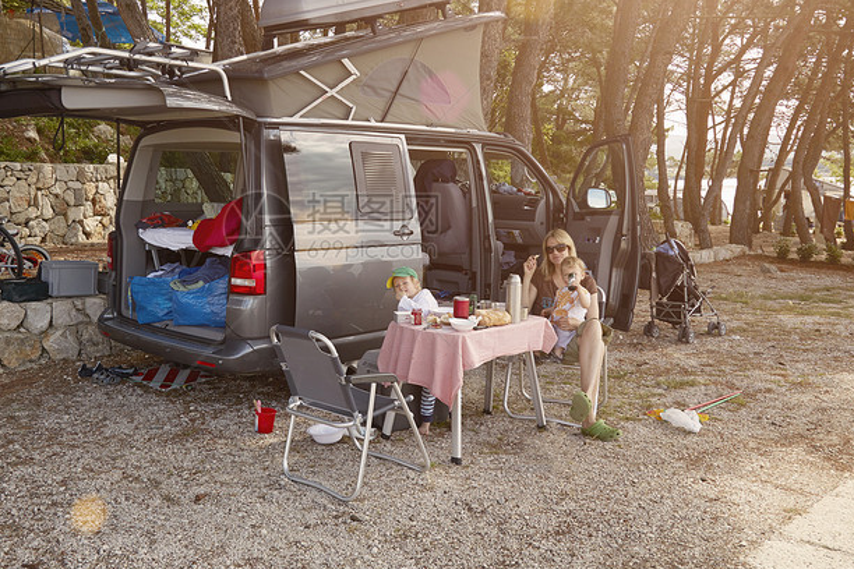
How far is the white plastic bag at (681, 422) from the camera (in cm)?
490.6
